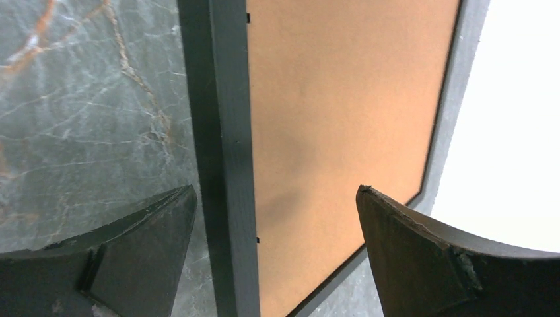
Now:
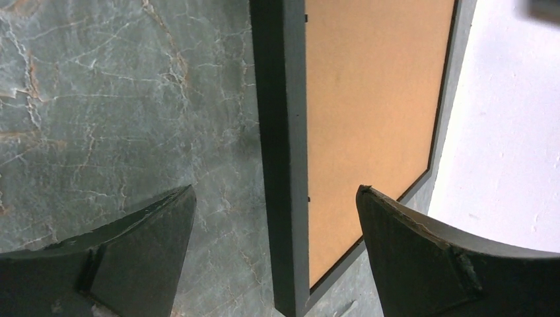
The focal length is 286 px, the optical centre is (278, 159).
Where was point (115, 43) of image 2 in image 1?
[88, 112]
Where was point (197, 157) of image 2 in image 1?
hidden
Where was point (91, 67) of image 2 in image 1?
[61, 139]
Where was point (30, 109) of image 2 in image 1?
out of view
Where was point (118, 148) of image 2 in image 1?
[92, 214]
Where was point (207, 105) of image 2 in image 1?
[190, 159]
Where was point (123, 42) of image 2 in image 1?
[97, 109]
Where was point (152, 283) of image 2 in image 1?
on the gripper
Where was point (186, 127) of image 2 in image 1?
[167, 184]
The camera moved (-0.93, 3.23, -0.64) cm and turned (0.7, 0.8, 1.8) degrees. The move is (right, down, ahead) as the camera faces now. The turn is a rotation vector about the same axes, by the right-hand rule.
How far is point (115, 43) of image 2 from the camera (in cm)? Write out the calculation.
In image 1: (88, 112)
Lens distortion: small
With the camera's turn undone = (88, 112) rotated by (-0.7, -0.8, -1.8) degrees = (81, 121)
Disparity in y = 121 - 43 = 78 px
Pixels from centre = 121 - 159 = -38 px
Depth = (focal length × move down - pixels from centre × move ahead) / disparity = (286 × 3.23 - (-38) × (-0.64)) / 78 = (923.78 - 24.32) / 78 = 899.46 / 78 = 11.5 cm
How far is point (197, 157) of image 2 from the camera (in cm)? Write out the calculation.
In image 1: hidden, so can't triangulate
Depth by eye ≈ 15.6 cm
